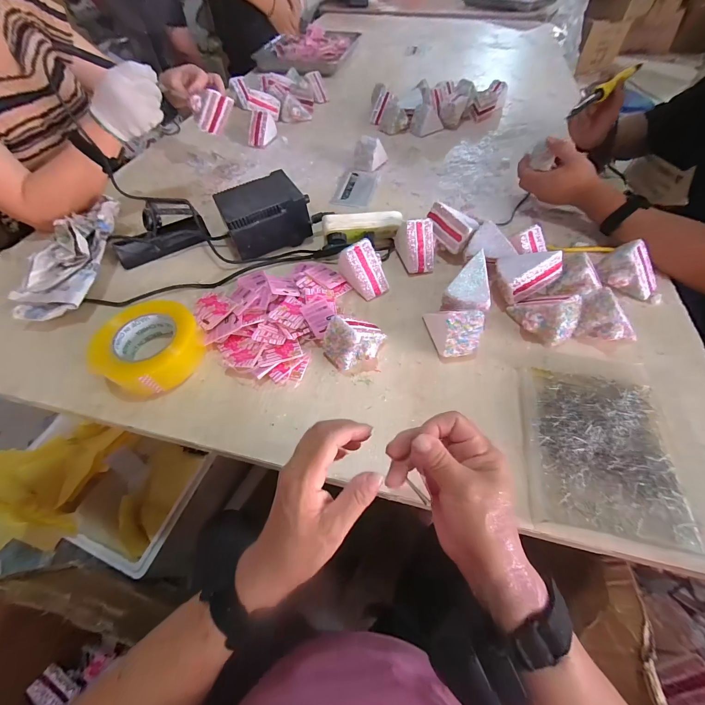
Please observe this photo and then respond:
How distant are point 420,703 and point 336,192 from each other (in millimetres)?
825

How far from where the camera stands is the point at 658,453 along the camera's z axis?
373 millimetres

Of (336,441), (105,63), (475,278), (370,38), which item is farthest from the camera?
(370,38)

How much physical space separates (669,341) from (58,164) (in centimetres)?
108.8

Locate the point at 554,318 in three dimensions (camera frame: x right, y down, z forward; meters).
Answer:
(0.277, -0.047, 0.432)

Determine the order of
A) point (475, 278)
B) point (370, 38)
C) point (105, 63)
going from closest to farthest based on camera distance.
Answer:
point (475, 278)
point (105, 63)
point (370, 38)

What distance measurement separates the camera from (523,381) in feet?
1.391

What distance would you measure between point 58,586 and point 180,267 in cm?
65.3

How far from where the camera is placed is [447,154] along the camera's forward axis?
86.4 cm

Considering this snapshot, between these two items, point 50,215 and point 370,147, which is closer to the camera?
point 50,215

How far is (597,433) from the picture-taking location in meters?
0.371

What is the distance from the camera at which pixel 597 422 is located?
0.377 metres

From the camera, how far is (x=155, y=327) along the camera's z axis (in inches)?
18.86

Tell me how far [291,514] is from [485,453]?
0.503 ft

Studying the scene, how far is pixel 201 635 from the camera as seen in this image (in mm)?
261

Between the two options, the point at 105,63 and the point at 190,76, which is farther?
the point at 190,76

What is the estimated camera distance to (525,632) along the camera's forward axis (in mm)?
213

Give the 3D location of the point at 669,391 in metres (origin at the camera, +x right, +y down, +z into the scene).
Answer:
(0.404, 0.049, 0.401)

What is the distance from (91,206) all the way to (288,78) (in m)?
0.802

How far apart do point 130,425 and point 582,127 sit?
104.3 centimetres

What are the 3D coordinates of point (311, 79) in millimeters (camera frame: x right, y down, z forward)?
(-142, -937, 1078)

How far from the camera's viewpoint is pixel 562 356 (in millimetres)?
476

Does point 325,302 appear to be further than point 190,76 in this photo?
No
